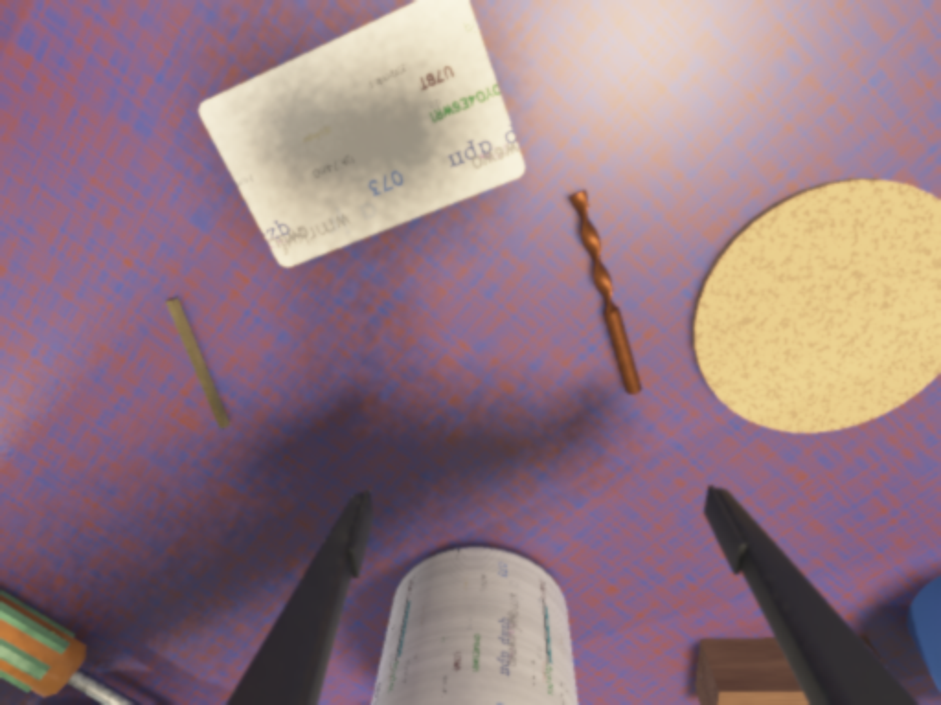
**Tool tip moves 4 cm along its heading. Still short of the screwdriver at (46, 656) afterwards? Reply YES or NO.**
YES

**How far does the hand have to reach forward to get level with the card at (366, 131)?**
About 7.8 cm

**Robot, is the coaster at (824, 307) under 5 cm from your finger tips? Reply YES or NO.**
NO

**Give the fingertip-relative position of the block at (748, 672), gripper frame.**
9.7 cm to the right, 13.2 cm down, 5.2 cm forward

